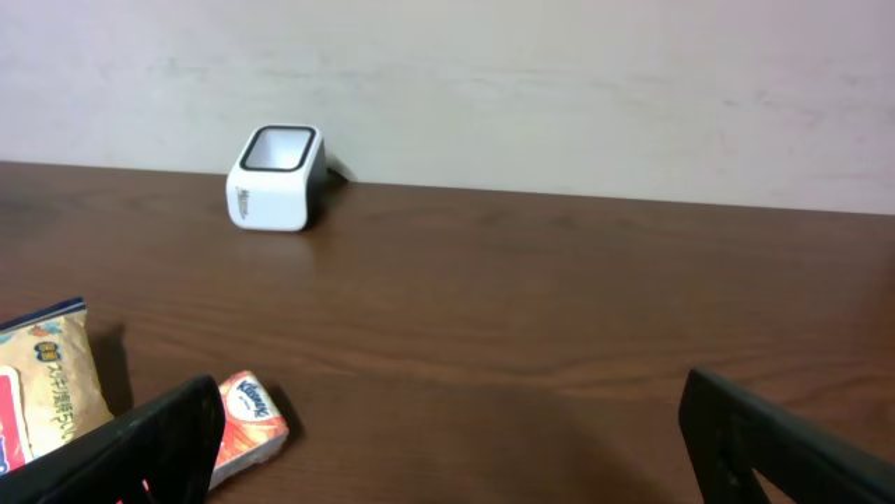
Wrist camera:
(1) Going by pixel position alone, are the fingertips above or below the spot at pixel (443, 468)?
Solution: above
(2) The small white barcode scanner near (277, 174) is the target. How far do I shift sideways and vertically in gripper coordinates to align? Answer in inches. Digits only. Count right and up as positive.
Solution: (-7.0, -2.1)
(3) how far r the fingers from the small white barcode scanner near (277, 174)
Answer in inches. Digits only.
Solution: 17.1
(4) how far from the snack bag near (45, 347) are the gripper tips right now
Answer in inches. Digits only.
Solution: 12.6
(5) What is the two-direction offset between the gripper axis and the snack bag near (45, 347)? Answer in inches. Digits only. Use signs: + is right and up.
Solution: (-10.0, -4.1)
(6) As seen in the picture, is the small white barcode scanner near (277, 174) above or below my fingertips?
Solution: above
